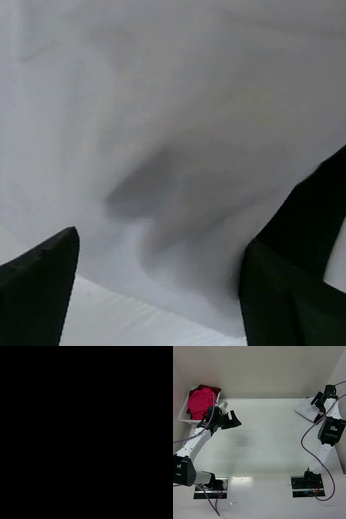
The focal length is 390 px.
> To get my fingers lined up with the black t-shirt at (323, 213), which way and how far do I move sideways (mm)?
Roughly 94 millimeters right.
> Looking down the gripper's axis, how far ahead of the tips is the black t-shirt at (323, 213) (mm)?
Still 50 millimeters.
